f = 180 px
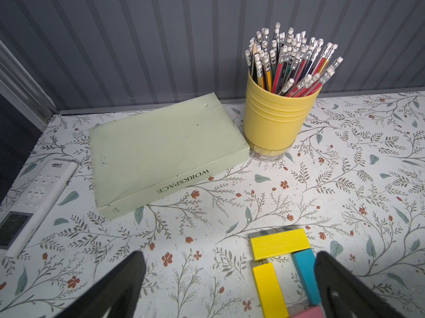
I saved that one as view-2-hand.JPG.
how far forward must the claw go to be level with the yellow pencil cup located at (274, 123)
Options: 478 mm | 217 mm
217 mm
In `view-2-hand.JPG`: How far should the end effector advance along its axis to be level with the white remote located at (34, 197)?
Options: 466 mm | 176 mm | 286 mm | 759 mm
176 mm
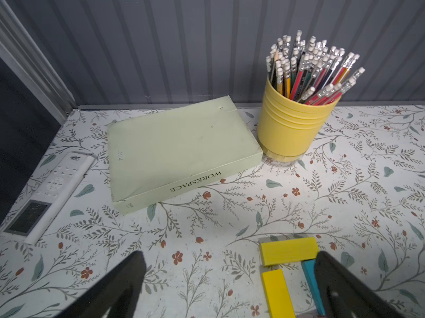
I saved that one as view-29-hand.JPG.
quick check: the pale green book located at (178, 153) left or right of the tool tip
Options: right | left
left
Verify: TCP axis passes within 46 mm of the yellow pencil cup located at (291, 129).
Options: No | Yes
No
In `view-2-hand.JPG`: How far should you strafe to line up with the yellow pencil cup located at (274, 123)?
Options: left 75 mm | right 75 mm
right 75 mm
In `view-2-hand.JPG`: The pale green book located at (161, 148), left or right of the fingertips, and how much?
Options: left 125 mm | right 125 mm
left 125 mm
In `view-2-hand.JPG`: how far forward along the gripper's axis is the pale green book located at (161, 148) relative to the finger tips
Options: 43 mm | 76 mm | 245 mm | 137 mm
245 mm
